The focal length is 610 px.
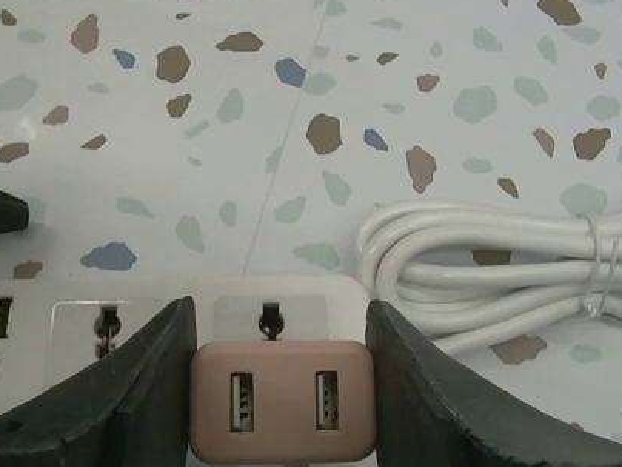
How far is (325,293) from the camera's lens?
0.622 ft

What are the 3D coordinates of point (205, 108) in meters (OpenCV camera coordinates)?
(-0.043, -0.051, 0.247)

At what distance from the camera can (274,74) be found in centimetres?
25.6

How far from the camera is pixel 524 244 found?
20.0cm

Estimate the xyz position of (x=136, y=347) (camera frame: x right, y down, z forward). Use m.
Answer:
(-0.032, 0.021, 0.109)

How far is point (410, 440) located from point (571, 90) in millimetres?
217

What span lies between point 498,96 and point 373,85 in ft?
0.17

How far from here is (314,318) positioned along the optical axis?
0.19 metres

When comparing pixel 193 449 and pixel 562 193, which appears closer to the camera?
pixel 193 449

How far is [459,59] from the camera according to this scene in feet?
0.88

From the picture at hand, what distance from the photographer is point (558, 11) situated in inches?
11.10

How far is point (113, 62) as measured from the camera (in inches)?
9.95

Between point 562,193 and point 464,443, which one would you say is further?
point 562,193

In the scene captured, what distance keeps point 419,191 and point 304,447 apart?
14.1 centimetres

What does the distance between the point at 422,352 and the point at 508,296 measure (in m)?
0.11

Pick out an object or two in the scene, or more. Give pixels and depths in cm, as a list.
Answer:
- white power strip (91, 329): 17.9 cm
- dusty-pink plug (284, 401): 12.3 cm

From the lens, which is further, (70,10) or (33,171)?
(70,10)

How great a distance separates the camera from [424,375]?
0.10 metres
